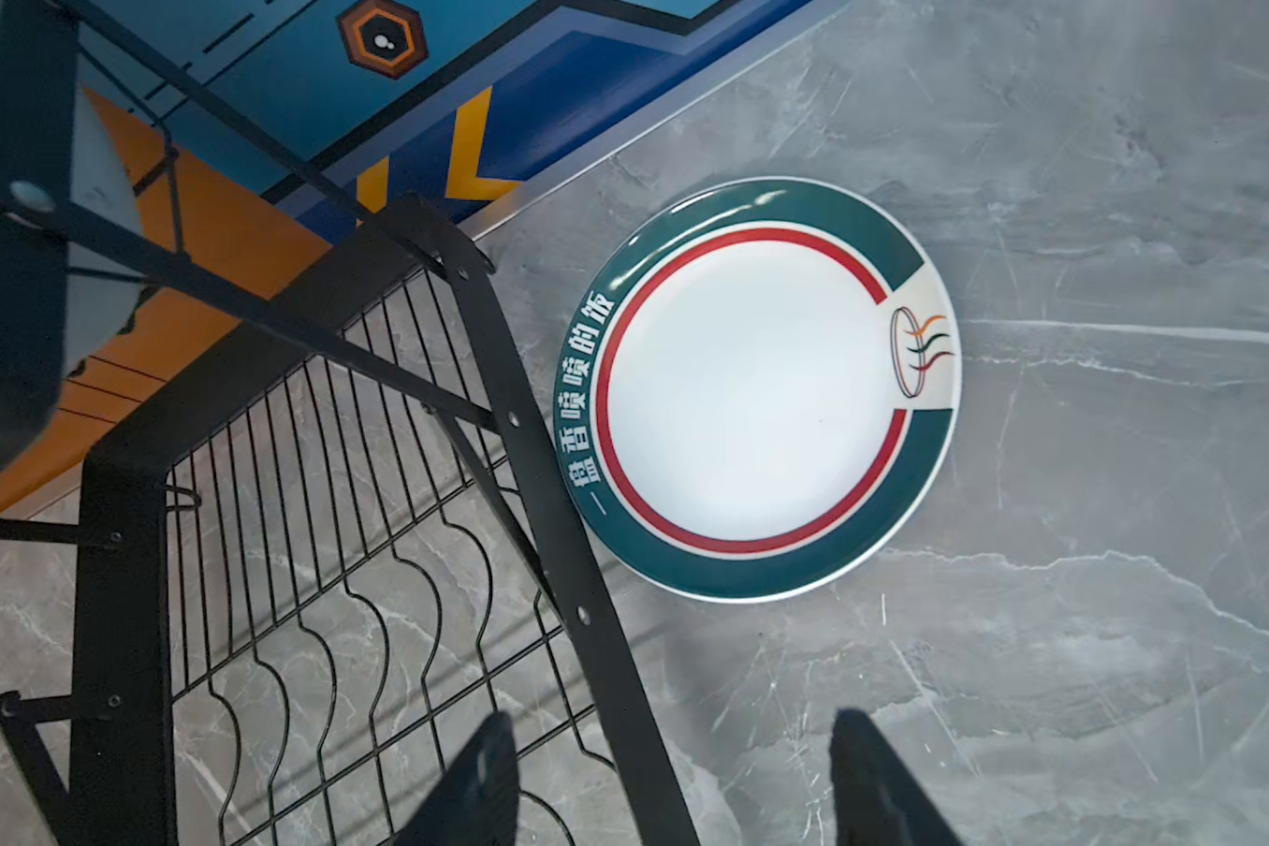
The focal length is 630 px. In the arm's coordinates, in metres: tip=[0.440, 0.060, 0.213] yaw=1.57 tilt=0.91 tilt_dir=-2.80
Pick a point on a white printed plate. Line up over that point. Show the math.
White printed plate: at (754, 394)
Where the gripper would land: (850, 679)
Offset right in the image ~ -0.033 m
Offset up in the image ~ 0.122 m
Image right, in the arm's axes = (cos(yaw), sin(yaw)) = (cos(1.57), sin(1.57)) = (0.001, 1.000)
Image up, in the arm's axes = (-sin(yaw), cos(yaw)) = (-1.000, 0.001)
Move = offset right * image right + offset up * image up = -0.033 * (0.001, 1.000) + 0.122 * (-1.000, 0.001) = (-0.122, -0.033) m
Goal = tip + move = (0.440, 0.060) + (-0.122, -0.033) = (0.318, 0.027) m
Length of the move = sqrt((-0.122)**2 + (-0.033)**2) = 0.126 m
Lined up before the move (within 0.02 m)? 0.126 >= 0.02, so no
